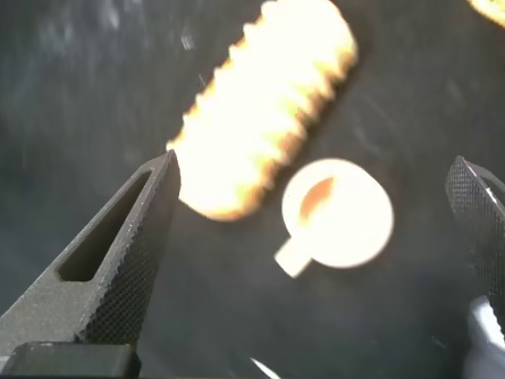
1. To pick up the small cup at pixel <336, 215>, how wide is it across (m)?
0.061 metres
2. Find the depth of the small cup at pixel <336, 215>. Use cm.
22.7 centimetres
